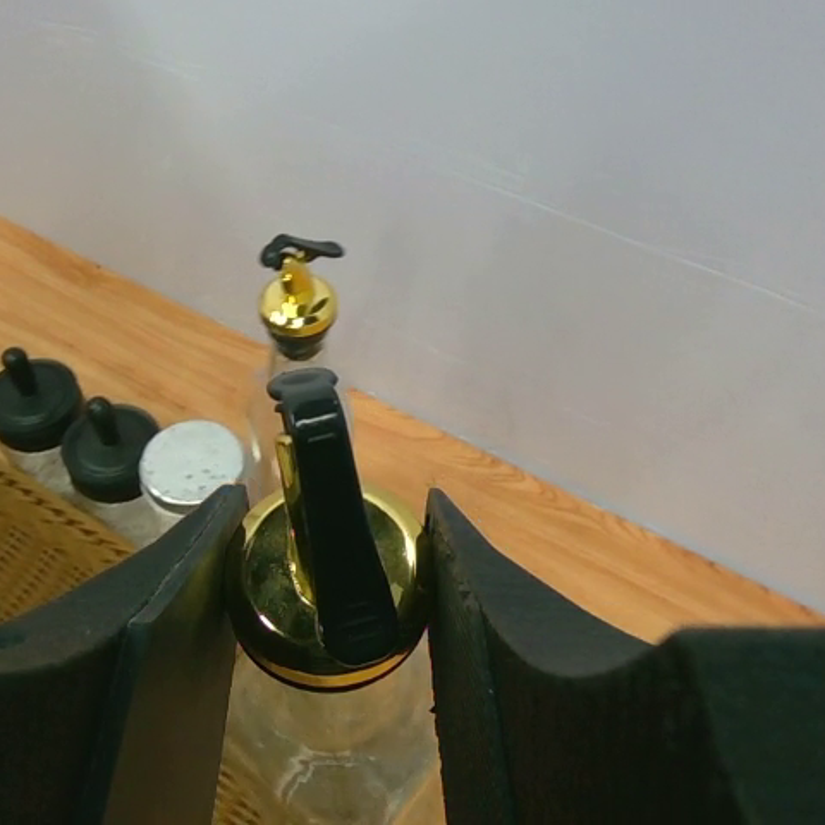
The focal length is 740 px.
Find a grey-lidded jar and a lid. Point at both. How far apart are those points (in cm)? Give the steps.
Grey-lidded jar: pixel (193, 459), depth ~ 40.8 cm
Lid: pixel (31, 394), depth ~ 47.5 cm
Difference across the image ~ 12.5 cm
Depth difference = 47.5 - 40.8 = 6.7 cm
Total distance = sqrt(difference across the image**2 + depth difference**2) = sqrt(12.5**2 + 6.7**2) = 14.2 cm
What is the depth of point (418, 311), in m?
0.538
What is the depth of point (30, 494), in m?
0.491
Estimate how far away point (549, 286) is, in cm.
46.4
